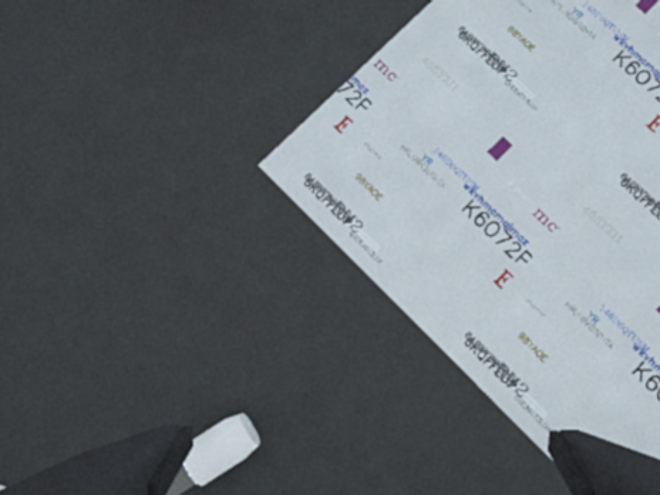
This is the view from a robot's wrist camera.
The along-axis distance from the fingertips to the sheet of paper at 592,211 works out to 3 inches.
The approach depth from the fingertips to the surface at 394,315 is about 3 inches.
To be aimed dead at the plug, I should move in my camera view down.
The gripper, to aim squarely at the sheet of paper, must move in the image up.
Relative to my fingers, the plug is on my left.
